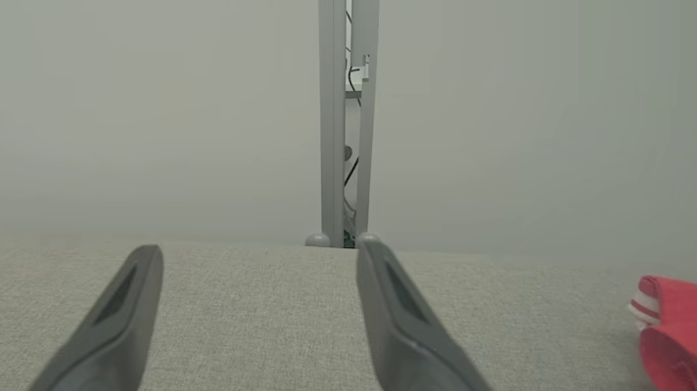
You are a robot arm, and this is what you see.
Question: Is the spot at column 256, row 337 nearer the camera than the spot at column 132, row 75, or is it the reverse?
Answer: the spot at column 256, row 337

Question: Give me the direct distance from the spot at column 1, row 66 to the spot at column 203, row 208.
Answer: 36.0 cm

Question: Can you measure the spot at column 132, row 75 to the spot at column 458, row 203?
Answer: 48.9 cm

